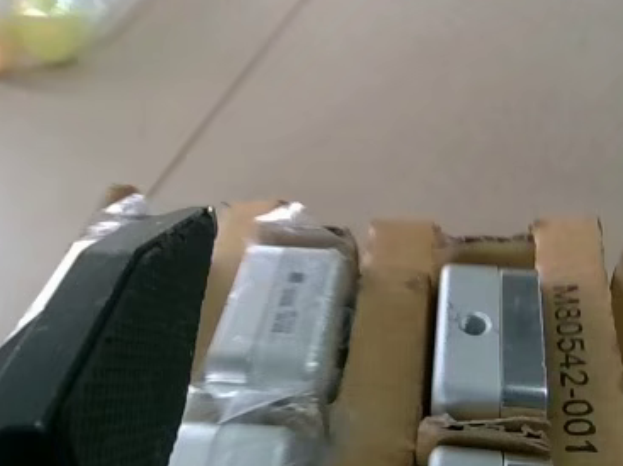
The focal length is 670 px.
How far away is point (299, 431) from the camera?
0.132m

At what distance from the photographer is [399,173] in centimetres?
25.6

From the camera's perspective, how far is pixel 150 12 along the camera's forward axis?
0.385 metres

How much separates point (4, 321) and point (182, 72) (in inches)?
6.06

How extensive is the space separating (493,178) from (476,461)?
14.4 centimetres

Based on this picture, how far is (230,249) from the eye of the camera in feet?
0.595

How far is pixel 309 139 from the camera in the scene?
0.280m

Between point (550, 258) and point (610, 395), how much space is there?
0.039m

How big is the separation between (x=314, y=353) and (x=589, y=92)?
0.644ft

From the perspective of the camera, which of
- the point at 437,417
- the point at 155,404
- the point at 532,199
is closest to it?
the point at 155,404

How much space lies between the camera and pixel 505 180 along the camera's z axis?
243mm

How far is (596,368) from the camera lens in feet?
0.470

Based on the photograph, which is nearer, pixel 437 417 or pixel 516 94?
pixel 437 417

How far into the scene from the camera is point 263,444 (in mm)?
130

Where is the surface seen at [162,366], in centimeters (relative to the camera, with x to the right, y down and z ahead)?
(-1.7, 1.5, 8.1)

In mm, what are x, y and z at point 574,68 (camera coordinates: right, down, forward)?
(119, -75, 289)

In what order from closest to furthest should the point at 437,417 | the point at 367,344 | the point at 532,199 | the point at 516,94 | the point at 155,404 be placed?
the point at 155,404, the point at 437,417, the point at 367,344, the point at 532,199, the point at 516,94

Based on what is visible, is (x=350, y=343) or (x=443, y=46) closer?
(x=350, y=343)

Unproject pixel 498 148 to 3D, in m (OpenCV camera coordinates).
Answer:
(0.074, -0.034, 0.258)

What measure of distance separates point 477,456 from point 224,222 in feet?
0.325

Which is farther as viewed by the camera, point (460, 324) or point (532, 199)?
point (532, 199)

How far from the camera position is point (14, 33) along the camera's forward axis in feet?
1.106

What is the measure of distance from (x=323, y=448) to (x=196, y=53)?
0.257m
